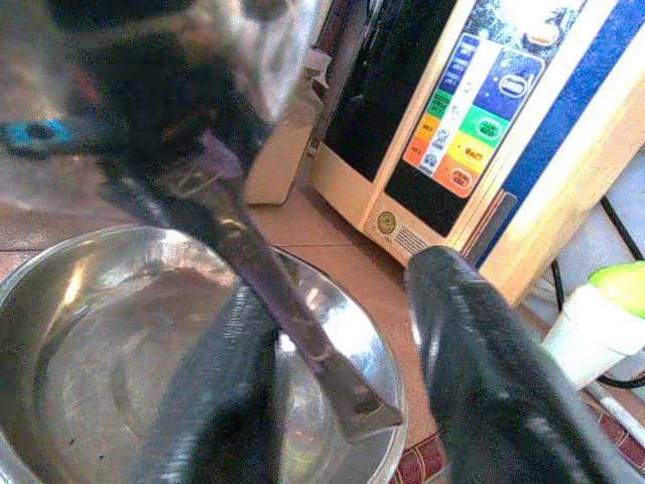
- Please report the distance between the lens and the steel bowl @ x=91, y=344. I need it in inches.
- 7.4in
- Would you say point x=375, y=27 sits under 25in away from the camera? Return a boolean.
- True
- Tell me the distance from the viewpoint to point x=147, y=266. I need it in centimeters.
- 22.0cm
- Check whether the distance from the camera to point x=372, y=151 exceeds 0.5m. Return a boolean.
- False
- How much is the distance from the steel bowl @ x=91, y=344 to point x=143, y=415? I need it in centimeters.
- 4.3cm
